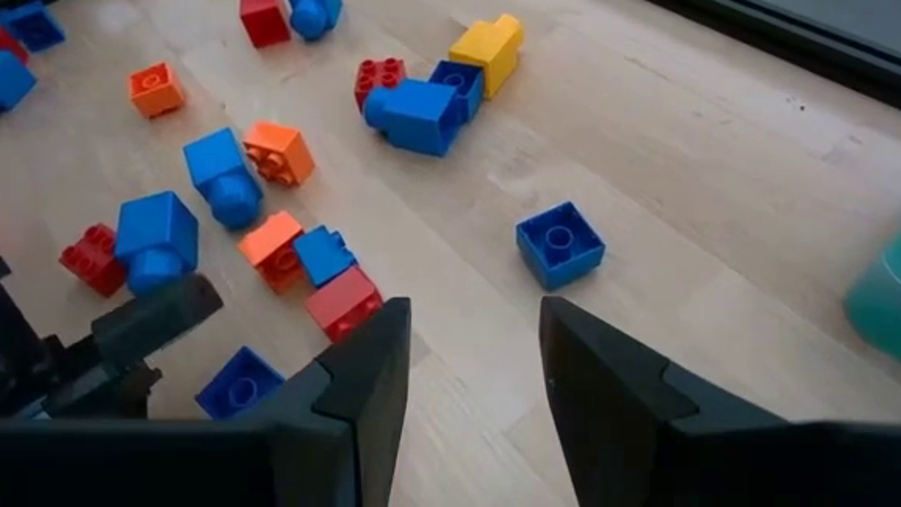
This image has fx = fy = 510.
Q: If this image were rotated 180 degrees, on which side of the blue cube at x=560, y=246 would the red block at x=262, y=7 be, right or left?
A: right
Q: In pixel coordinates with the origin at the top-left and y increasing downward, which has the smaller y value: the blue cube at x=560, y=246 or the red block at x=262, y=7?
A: the red block
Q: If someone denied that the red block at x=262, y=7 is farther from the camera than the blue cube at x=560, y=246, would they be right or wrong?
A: wrong
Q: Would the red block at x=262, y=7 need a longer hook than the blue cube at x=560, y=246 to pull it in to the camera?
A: yes
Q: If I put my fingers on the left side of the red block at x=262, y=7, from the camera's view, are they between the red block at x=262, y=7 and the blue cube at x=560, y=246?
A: no
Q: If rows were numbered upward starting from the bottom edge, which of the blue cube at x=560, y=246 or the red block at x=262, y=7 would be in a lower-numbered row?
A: the blue cube
